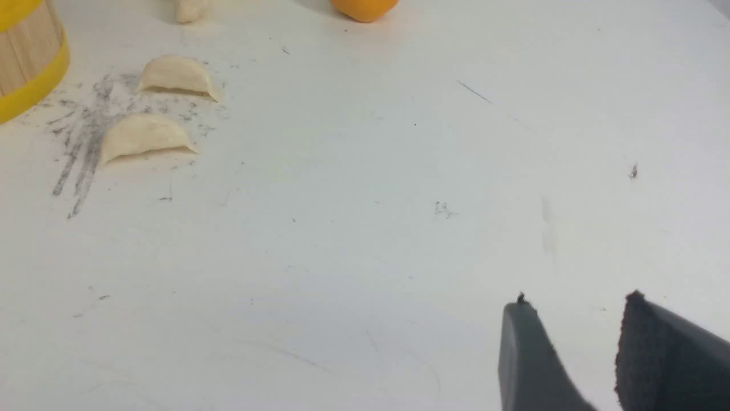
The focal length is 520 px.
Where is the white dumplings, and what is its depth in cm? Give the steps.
Pixel: (143, 137)
Endpoints: (140, 114), (146, 152)
Size in pixels = sqrt((146 - 140)**2 + (152 - 114)**2) = 38 px
Physical size ~ 2.3 cm
Distance from the camera = focal length * physical size / size in pixels = 520 * 2.3 / 38 = 31.5 cm
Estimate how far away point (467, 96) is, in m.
0.390
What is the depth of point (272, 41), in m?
0.420
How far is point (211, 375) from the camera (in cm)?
20.9
